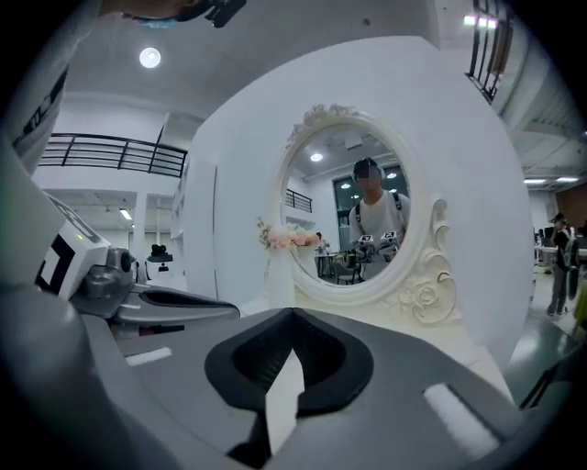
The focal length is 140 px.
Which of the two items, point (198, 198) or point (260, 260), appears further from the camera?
point (198, 198)

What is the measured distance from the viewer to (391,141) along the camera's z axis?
29.4 centimetres

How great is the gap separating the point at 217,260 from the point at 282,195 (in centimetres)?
80.1

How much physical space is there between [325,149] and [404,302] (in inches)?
22.52

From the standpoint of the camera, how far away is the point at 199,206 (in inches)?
39.59

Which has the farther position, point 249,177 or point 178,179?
point 178,179

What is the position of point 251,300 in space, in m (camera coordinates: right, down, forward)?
(-0.233, 0.351, 0.727)

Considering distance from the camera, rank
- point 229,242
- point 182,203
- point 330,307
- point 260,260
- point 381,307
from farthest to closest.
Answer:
point 182,203 > point 229,242 > point 260,260 > point 330,307 > point 381,307

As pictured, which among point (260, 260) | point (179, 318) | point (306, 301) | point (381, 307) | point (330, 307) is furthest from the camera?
point (260, 260)

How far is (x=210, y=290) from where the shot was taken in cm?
102.0

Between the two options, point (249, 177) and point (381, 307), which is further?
point (249, 177)

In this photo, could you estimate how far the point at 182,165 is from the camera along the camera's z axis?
8.666 ft

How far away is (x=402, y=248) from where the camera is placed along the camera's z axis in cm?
29.7

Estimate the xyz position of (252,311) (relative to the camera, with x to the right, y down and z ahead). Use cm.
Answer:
(-15.7, 28.4, 49.0)

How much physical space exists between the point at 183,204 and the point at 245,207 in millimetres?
622

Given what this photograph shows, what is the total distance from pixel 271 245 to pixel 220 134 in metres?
1.537

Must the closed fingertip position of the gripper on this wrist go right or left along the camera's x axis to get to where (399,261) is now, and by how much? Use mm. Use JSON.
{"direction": "right", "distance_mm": 269}

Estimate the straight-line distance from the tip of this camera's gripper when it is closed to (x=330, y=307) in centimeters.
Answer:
36.2

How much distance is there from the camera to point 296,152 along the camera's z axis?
525 millimetres

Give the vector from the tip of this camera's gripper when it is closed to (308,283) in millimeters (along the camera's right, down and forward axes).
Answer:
(59, 98, 346)

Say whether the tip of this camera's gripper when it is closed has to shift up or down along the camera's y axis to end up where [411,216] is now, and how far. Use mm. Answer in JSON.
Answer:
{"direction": "up", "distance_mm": 109}

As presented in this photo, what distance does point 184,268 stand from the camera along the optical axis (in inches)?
35.25

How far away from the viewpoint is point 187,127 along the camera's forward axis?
282.9 cm

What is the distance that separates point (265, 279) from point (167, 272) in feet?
7.259

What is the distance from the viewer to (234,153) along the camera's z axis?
91.7 cm

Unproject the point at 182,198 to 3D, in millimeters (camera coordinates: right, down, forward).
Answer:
(-940, -338, 978)

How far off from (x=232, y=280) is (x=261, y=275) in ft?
1.115
